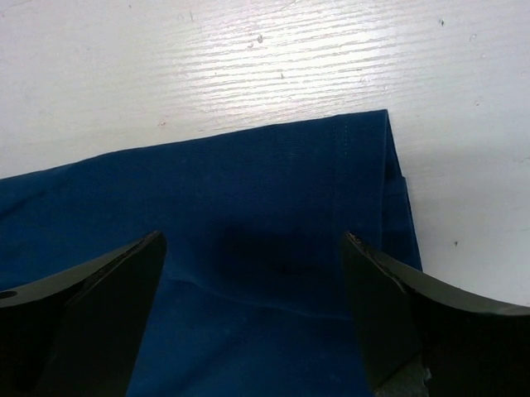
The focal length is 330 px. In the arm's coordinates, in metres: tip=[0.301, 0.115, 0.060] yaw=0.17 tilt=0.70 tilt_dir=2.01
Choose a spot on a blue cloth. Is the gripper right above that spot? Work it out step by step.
Blue cloth: at (252, 207)
Going straight down, the gripper lands at: (270, 216)
Gap right in the image ≈ -0.011 m
Gap up in the image ≈ 0.006 m
Image right, in the arm's axes = (cos(yaw), sin(yaw)) = (cos(0.17), sin(0.17)) = (0.986, 0.169)
Image up, in the arm's axes = (-sin(yaw), cos(yaw)) = (-0.169, 0.986)
Move = gap right × image right + gap up × image up = -0.011 × (0.986, 0.169) + 0.006 × (-0.169, 0.986) = (-0.012, 0.004) m
Target = tip + move = (0.301, 0.115) + (-0.012, 0.004) = (0.289, 0.119) m
Length of the move = √((-0.012)² + 0.004²) = 0.013 m
Lined up (within 0.02 m)? 0.013 < 0.02, so yes
